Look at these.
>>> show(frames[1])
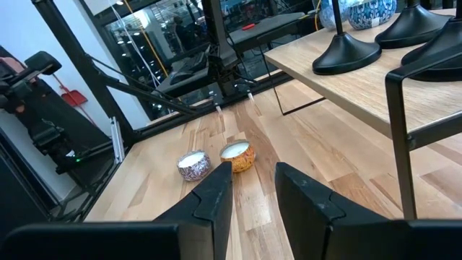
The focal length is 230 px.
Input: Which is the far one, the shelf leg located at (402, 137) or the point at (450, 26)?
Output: The point at (450, 26)
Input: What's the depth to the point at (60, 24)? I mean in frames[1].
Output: Approximately 23.0 in
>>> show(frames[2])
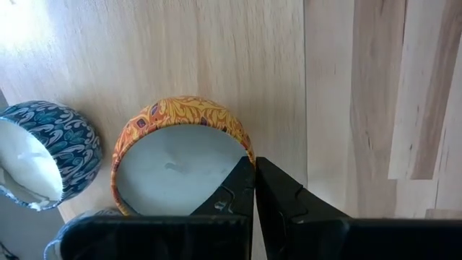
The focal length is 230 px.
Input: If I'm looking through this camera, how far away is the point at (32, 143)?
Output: Approximately 4.8 in
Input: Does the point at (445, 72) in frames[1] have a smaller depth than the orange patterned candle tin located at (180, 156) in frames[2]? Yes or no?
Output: No
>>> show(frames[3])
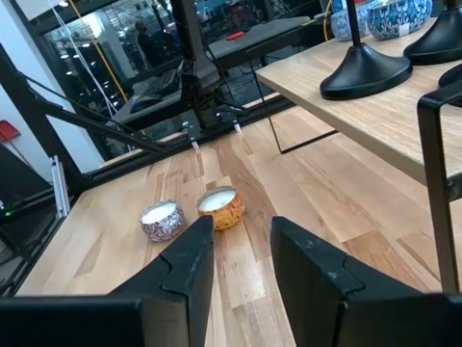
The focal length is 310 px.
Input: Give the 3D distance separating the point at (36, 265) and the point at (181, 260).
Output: Approximately 22.2 in
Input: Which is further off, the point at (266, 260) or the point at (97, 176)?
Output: The point at (97, 176)
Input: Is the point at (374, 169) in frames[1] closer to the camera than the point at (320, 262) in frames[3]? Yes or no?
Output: No
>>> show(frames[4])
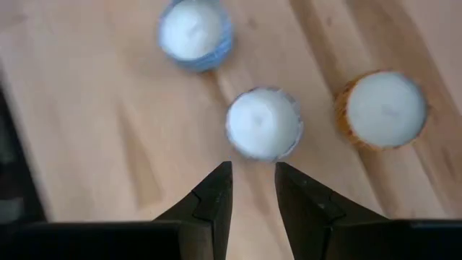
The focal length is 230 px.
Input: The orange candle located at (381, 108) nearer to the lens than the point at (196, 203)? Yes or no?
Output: No
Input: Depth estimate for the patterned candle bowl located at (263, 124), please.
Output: Approximately 7.2 in
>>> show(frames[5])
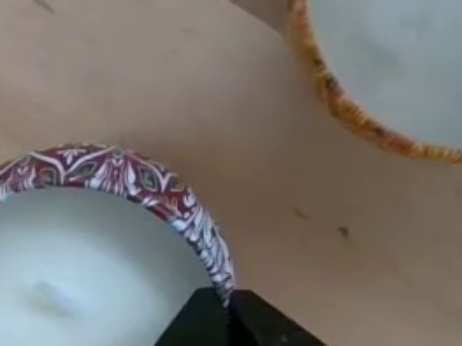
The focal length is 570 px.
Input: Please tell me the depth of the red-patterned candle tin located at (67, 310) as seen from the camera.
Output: Approximately 4.4 in
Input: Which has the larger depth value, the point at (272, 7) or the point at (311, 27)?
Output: The point at (272, 7)
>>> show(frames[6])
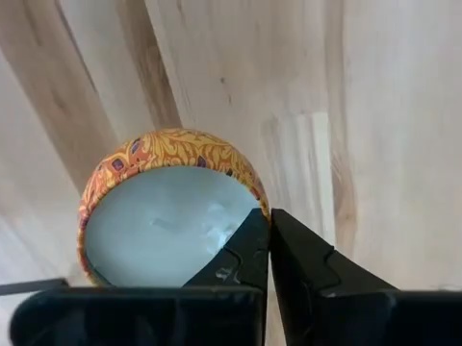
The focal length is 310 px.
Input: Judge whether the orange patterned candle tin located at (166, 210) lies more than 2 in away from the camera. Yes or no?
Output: Yes
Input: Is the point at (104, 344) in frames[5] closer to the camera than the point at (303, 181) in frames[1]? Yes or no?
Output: No
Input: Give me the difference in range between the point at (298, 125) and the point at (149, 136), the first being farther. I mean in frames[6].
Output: Approximately 3.6 in
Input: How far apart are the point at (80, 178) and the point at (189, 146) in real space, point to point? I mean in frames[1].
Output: Approximately 110.3 in
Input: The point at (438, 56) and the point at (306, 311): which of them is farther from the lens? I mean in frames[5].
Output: The point at (306, 311)
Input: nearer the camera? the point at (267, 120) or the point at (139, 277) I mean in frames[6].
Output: The point at (139, 277)
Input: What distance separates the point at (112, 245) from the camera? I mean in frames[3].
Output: Approximately 19.1 in
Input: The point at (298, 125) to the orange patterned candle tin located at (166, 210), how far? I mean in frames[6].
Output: Approximately 4.4 in
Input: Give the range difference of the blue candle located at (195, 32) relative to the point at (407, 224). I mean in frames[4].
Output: Approximately 6.2 in
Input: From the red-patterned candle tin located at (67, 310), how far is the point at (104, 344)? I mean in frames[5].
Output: Approximately 0.4 in
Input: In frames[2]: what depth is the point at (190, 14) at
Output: Approximately 4.4 in
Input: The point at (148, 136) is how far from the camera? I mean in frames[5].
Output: Approximately 5.7 in
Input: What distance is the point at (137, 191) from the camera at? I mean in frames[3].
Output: Approximately 25.4 in
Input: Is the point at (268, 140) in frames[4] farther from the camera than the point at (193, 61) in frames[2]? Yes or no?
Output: Yes
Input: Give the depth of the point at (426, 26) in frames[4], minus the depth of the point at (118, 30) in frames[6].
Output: 1.1 in
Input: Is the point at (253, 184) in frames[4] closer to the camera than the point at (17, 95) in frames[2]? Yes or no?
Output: No
